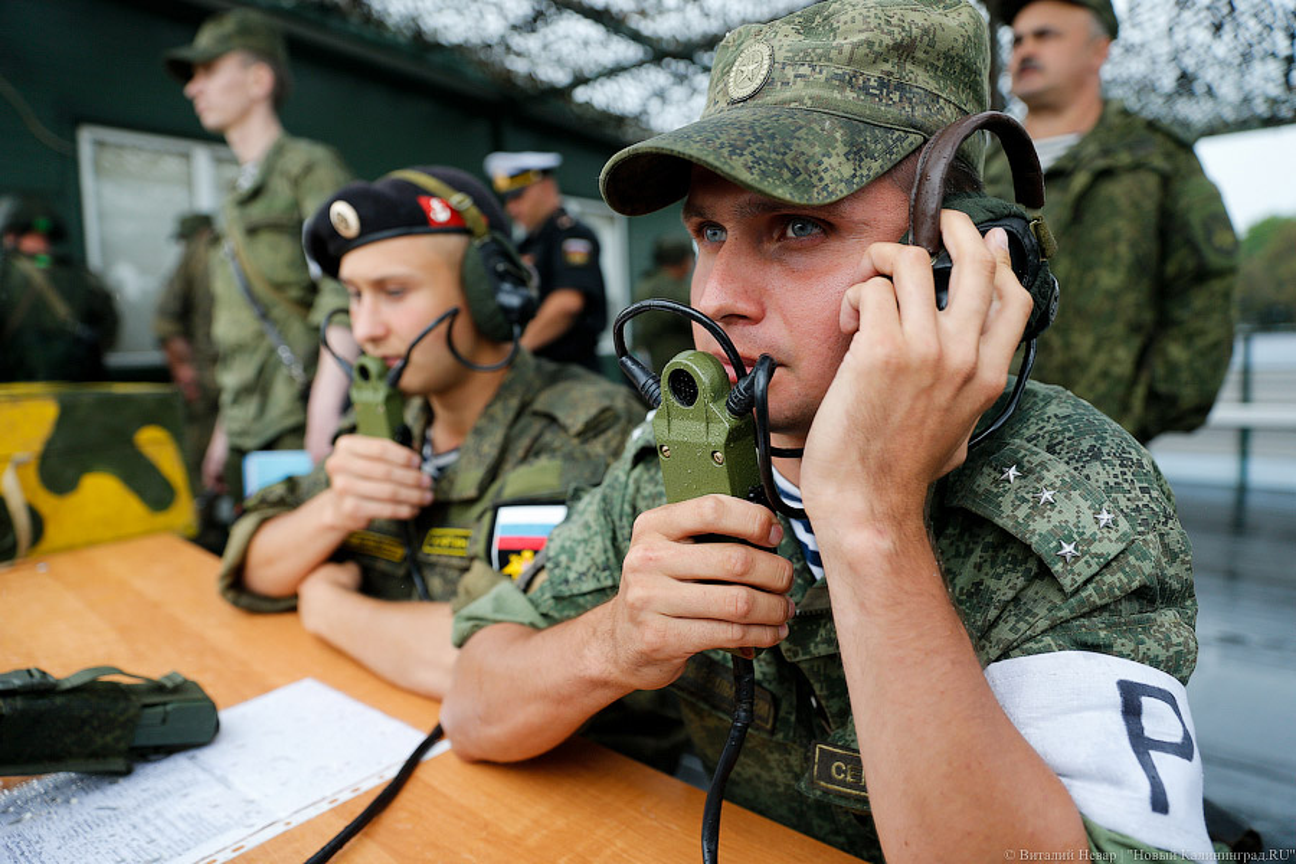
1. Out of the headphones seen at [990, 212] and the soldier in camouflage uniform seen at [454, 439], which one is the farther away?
the soldier in camouflage uniform
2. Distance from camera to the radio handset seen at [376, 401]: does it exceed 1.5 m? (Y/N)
N
